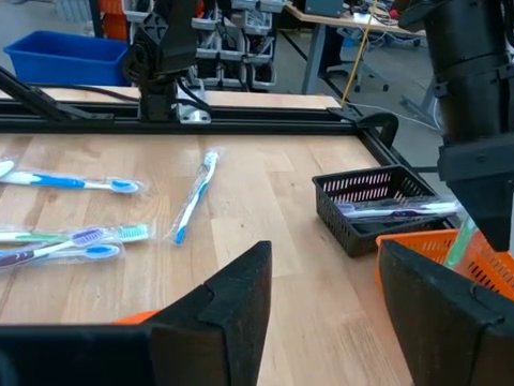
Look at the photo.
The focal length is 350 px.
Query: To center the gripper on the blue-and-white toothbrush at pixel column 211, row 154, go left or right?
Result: left
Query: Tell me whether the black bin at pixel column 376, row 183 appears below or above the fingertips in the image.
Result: above
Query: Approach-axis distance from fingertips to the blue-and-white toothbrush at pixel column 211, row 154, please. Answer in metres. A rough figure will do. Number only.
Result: 0.42
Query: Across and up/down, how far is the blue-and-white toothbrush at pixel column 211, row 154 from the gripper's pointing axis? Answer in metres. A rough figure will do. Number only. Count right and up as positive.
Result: [-0.13, -0.07]
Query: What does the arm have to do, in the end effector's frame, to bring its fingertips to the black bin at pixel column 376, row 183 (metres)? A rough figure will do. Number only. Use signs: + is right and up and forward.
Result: [0.11, -0.10, 0.37]
